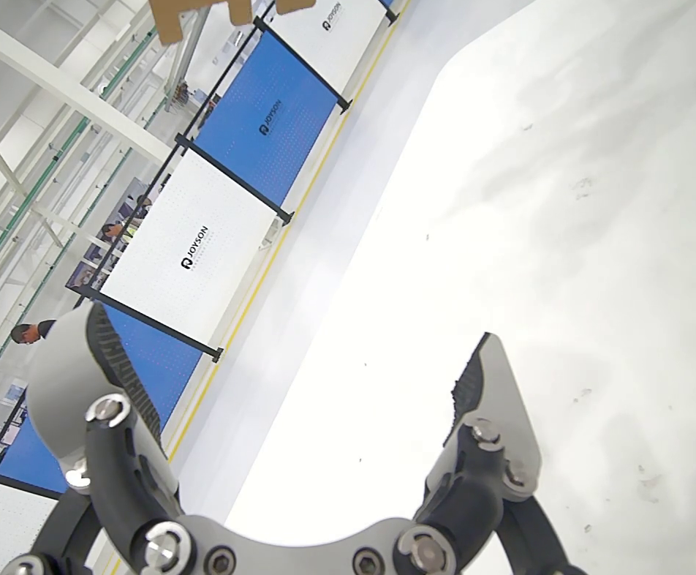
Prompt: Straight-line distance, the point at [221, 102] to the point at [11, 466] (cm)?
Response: 310 cm

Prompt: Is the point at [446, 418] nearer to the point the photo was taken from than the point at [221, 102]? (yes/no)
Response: yes

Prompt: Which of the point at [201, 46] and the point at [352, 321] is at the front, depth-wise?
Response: the point at [352, 321]

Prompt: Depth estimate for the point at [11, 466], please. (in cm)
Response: 177 cm

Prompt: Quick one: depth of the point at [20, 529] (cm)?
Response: 173 cm

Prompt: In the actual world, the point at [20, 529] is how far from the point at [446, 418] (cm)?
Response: 299 cm

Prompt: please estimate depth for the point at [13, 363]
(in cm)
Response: 361 cm

